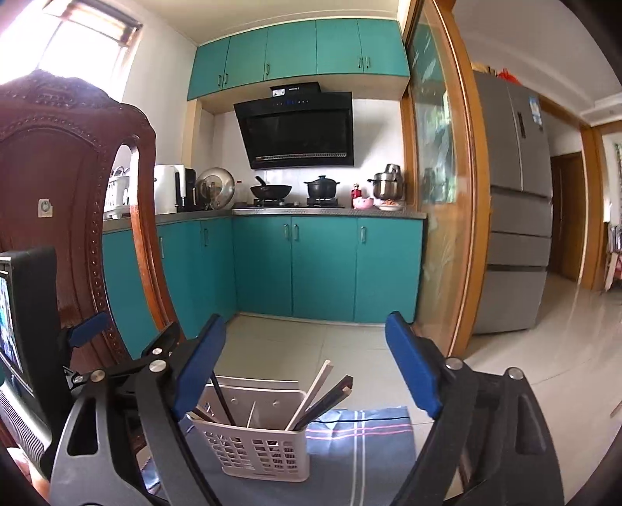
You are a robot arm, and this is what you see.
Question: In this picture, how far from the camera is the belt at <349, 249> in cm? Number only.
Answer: No belt in this image.

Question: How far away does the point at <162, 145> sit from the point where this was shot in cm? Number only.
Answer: 141

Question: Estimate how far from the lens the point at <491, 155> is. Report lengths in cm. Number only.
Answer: 106

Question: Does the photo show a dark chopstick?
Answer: Yes.

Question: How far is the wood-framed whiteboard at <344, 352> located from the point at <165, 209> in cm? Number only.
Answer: Not in this picture.

